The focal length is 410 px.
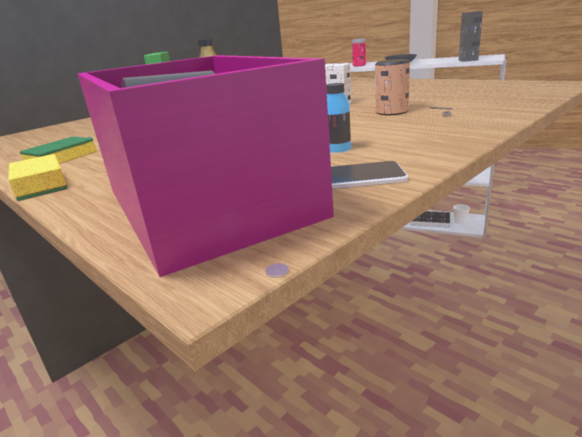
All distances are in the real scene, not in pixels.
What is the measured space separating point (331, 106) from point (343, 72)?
397mm

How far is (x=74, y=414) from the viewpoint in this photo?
4.186ft

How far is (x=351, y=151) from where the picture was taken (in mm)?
699

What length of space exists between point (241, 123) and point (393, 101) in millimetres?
603

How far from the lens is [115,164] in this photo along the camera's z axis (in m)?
0.45

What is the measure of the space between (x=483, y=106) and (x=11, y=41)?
47.29 inches

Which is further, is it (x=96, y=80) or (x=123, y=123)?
(x=96, y=80)

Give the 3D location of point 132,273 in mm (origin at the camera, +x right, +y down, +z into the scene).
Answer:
(-154, 53, 403)

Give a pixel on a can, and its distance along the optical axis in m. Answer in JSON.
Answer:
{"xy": [392, 86], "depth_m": 0.882}

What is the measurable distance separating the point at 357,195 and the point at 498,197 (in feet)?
7.14

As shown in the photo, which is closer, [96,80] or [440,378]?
[96,80]

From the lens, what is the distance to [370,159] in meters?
0.65

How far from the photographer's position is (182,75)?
0.51 m

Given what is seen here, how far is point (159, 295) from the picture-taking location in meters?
0.36

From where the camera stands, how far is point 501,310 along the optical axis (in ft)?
4.98

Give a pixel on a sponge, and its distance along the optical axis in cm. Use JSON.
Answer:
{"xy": [62, 149], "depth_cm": 80.5}

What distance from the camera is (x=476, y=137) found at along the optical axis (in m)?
0.70

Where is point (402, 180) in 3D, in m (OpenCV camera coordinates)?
(0.147, -0.051, 0.545)

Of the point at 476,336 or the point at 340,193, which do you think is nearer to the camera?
the point at 340,193

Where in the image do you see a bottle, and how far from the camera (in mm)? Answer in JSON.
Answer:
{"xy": [338, 118], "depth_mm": 674}
